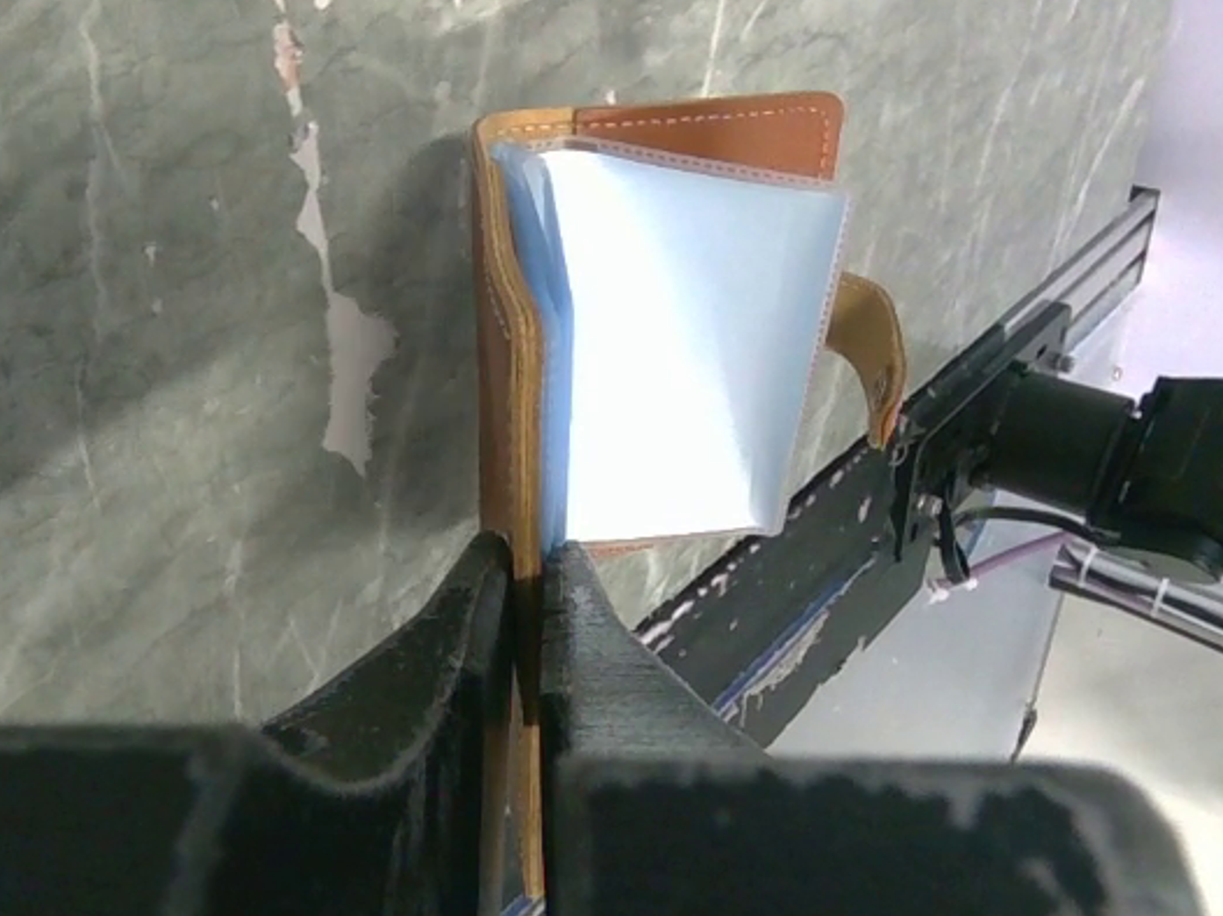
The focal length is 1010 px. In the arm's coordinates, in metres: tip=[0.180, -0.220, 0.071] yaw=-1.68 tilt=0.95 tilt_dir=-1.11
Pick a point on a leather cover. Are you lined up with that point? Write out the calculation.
Leather cover: at (766, 133)
Where the gripper would land if it went straight down: (269, 424)
Offset right in the picture ~ 0.090 m
Offset up in the picture ~ 0.049 m
Picture right, in the arm's axes = (cos(yaw), sin(yaw)) = (cos(-1.68), sin(-1.68)) = (-0.109, -0.994)
Picture up, in the arm's axes = (-sin(yaw), cos(yaw)) = (0.994, -0.109)
Move = offset right * picture right + offset up * picture up = 0.090 * (-0.109, -0.994) + 0.049 * (0.994, -0.109) = (0.039, -0.095) m
Target = tip + move = (0.180, -0.220) + (0.039, -0.095) = (0.219, -0.315) m
Distance to move = sqrt(0.039**2 + (-0.095)**2) = 0.103 m
Lined up (within 0.02 m)? 0.103 >= 0.02, so no
